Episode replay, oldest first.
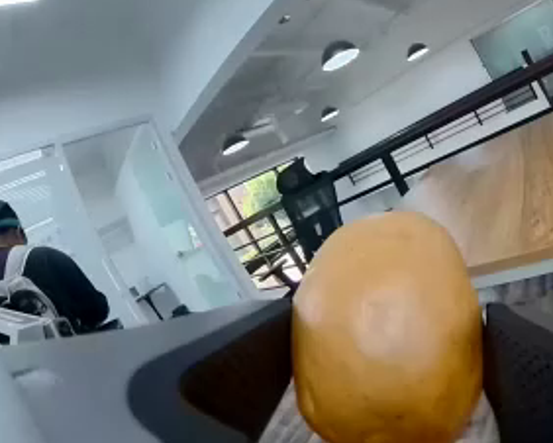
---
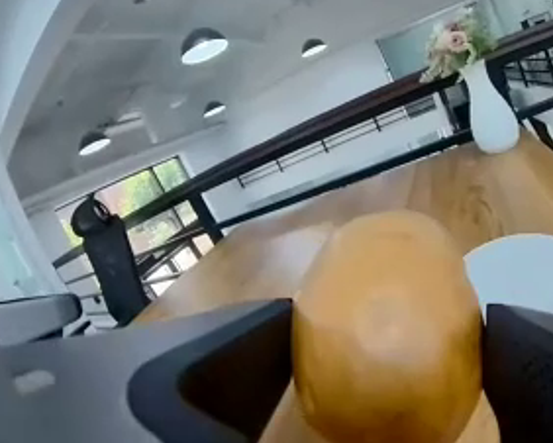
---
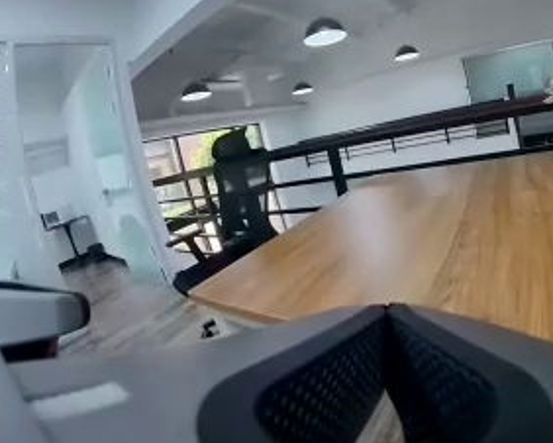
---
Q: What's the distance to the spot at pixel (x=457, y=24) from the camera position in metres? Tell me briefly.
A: 4.52 metres from the camera.
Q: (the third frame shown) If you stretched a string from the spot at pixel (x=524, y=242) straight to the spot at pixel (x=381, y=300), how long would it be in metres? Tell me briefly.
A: Just about 0.28 metres.
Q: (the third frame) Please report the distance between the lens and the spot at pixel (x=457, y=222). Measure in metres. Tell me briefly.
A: 0.58 metres.
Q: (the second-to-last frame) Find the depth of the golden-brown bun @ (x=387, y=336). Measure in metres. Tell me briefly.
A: Roughly 0.08 metres.
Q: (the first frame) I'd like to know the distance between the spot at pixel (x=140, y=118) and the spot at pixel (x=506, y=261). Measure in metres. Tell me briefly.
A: About 3.47 metres.
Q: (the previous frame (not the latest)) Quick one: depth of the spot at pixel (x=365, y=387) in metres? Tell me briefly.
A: Looks like 0.08 metres.
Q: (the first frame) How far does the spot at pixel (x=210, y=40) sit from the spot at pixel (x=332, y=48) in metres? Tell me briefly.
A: Around 1.69 metres.
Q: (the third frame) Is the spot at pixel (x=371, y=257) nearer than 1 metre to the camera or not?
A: yes
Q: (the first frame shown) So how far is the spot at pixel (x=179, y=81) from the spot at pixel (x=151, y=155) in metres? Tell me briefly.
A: Just about 0.91 metres.
